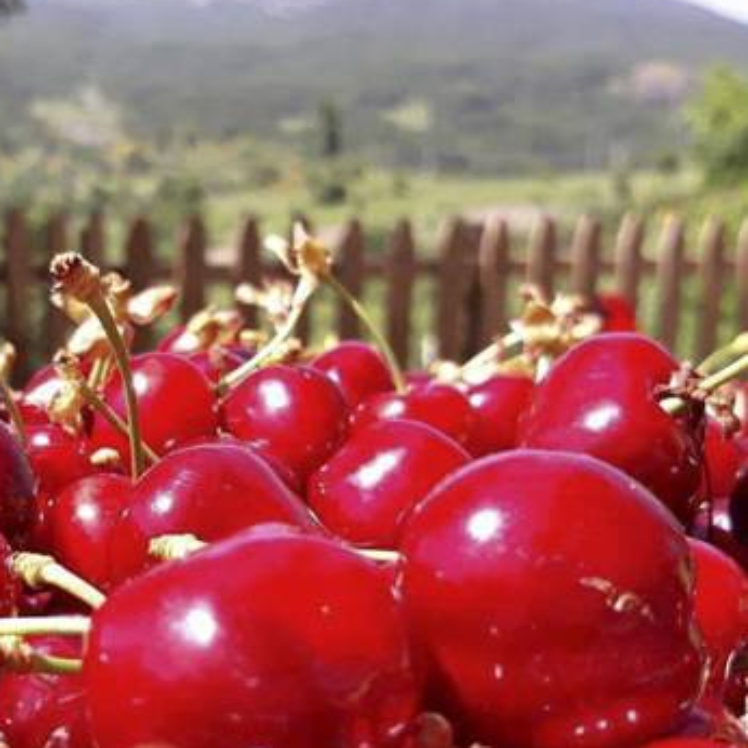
From the lens, point (x=496, y=669) is about 16.4 cm away.
In this image, the depth of the cherry near (x=258, y=666) is roughly 15.1 cm.
Measured from the camera, point (x=353, y=675) is 15.2 cm away.
The depth at point (x=589, y=712) is 16.3 cm.
Along the camera's viewing axis, point (x=500, y=599) is 16.4 cm out.
